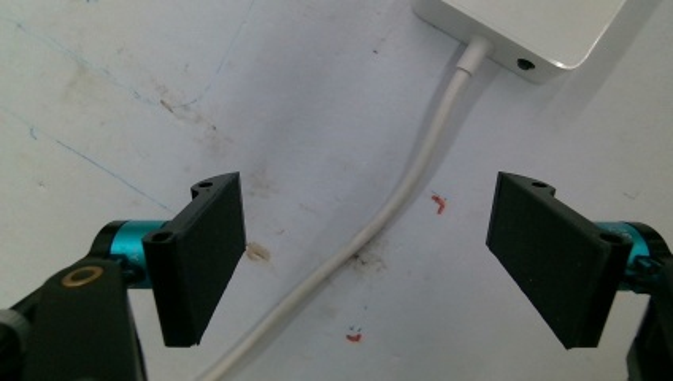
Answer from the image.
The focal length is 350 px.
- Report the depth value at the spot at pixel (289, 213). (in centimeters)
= 20.6
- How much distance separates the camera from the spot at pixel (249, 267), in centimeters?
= 21.2
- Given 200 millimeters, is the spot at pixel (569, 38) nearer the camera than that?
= Yes
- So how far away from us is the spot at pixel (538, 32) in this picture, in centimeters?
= 15.5
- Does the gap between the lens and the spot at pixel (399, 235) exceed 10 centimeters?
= Yes
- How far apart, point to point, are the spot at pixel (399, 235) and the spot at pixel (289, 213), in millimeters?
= 66
